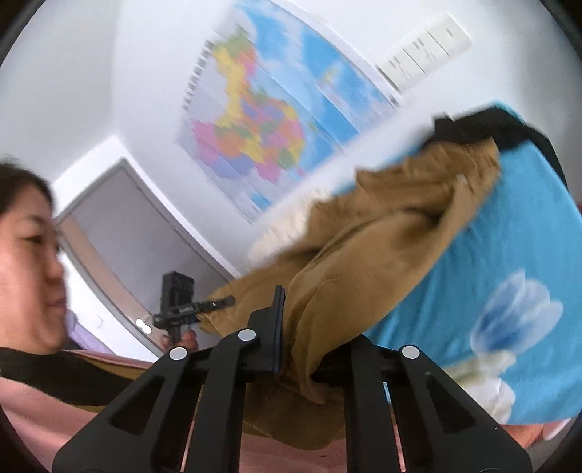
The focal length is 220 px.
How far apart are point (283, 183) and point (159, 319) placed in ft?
2.053

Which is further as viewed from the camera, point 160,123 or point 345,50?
point 160,123

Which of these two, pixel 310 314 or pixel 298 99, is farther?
pixel 298 99

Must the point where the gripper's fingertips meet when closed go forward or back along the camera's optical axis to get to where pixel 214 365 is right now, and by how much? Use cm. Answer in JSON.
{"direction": "back", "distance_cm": 7.0}

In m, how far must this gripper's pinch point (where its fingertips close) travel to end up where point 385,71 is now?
0.524

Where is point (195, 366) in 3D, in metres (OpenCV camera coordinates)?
(-0.034, 0.045, 0.064)

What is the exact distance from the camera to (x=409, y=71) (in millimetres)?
343

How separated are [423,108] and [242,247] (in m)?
1.193

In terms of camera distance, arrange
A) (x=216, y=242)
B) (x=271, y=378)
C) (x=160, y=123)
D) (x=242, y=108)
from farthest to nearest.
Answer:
1. (x=216, y=242)
2. (x=160, y=123)
3. (x=242, y=108)
4. (x=271, y=378)

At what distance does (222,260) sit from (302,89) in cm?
140.9

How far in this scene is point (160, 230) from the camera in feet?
4.940

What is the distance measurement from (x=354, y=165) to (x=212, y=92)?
1.930 feet

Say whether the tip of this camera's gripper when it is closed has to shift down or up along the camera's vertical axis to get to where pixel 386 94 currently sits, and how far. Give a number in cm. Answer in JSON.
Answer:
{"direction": "up", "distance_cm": 36.7}

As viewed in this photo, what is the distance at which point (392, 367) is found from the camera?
6.3 cm

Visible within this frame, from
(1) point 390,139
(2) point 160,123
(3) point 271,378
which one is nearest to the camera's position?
(3) point 271,378

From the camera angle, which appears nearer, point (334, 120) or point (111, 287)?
point (334, 120)

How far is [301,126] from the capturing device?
61.1 centimetres

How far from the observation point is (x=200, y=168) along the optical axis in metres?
1.045

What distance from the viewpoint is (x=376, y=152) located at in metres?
0.535

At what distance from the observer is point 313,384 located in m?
0.073

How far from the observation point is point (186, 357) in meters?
0.061

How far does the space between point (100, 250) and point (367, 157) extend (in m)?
1.725

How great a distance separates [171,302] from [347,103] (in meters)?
0.609

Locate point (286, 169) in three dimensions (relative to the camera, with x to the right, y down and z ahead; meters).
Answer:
(-0.018, -0.234, 0.761)

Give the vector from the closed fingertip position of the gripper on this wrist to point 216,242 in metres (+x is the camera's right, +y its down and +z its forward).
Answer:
(-0.535, 0.006, 1.404)

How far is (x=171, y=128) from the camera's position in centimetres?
94.5

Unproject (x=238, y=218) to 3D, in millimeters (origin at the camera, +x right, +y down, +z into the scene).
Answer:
(-279, -90, 1158)
